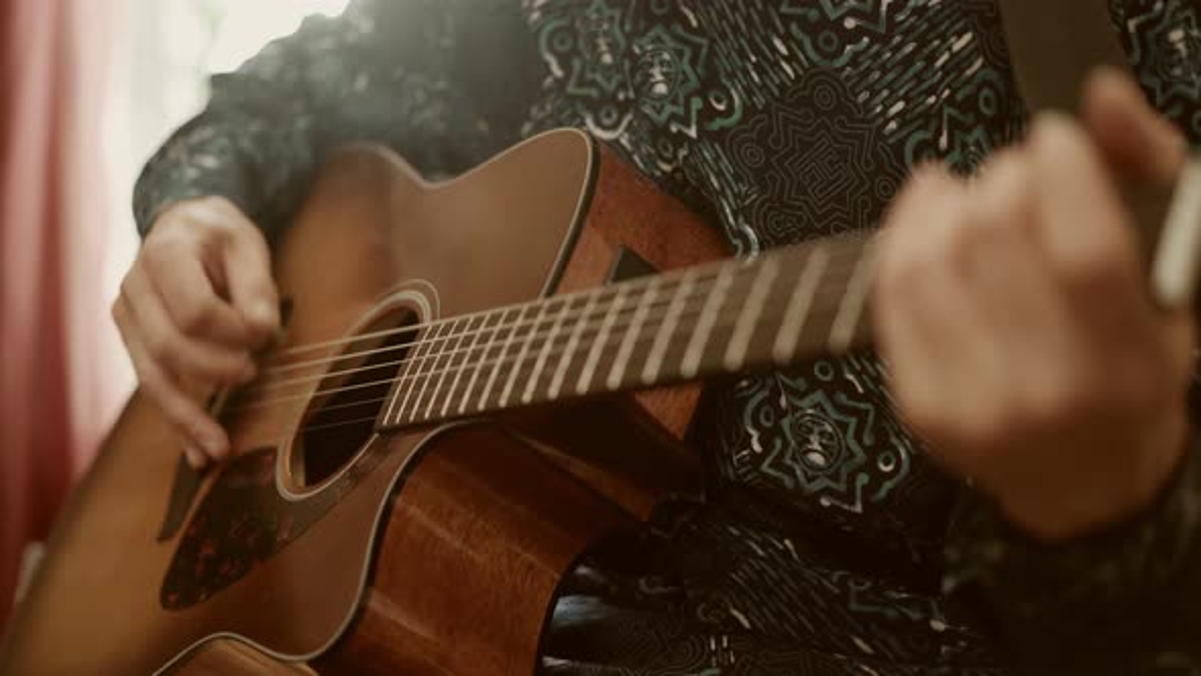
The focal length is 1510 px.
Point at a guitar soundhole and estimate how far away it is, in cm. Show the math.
Location: (351, 400)
Edge pixels: (302, 485), (404, 310)
Apparent size = √((404 - 302)² + (485 - 310)²) = 203 px
Actual size ≈ 11.1 cm
Distance = focal length · actual size / apparent size = 1510 · 11.1 / 203 = 82.6 cm
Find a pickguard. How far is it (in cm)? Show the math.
Location: (247, 526)
Edge pixels: (159, 595), (385, 444)
Apparent size = √((385 - 159)² + (595 - 444)²) = 272 px
Actual size ≈ 14.8 cm
Distance = focal length · actual size / apparent size = 1510 · 14.8 / 272 = 82.2 cm
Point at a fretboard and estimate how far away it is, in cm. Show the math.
Location: (642, 332)
Edge pixels: (393, 385), (870, 284)
Apparent size = √((870 - 393)² + (385 - 284)²) = 488 px
Actual size ≈ 20.3 cm
Distance = focal length · actual size / apparent size = 1510 · 20.3 / 488 = 62.8 cm
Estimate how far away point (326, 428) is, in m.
0.835
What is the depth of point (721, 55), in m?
0.832
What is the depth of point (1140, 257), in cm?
51.6
